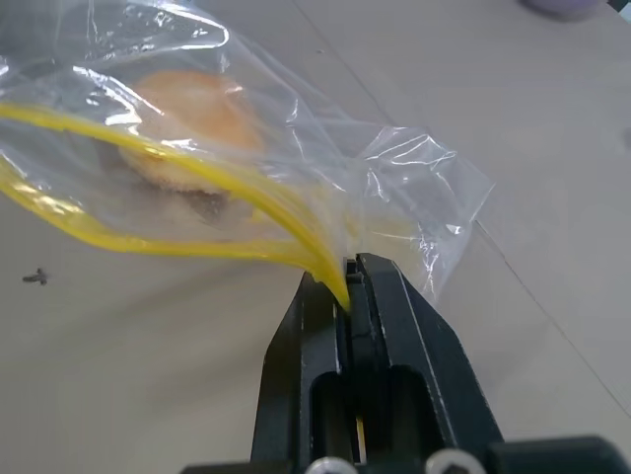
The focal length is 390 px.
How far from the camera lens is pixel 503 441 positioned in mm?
54

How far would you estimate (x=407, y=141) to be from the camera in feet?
0.54

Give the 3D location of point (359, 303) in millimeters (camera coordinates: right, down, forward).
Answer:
(9, 12, 72)

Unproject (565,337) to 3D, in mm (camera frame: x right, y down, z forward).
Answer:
(128, 51, 194)

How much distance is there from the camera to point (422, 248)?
0.14 meters

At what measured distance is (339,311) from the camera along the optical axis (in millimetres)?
71

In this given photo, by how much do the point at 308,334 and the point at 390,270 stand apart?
2.2 cm

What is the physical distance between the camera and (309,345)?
6.4 cm

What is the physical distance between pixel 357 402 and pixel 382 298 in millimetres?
18

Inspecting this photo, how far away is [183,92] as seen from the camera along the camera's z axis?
0.502 ft

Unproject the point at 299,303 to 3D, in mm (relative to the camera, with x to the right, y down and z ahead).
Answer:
(-2, 12, 72)

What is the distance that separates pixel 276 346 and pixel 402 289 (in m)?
0.03

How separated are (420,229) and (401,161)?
3.1 centimetres

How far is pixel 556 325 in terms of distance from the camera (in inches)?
7.69

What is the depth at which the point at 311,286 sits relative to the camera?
2.93 inches

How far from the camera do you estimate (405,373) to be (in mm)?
61

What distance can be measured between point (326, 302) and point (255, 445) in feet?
0.09
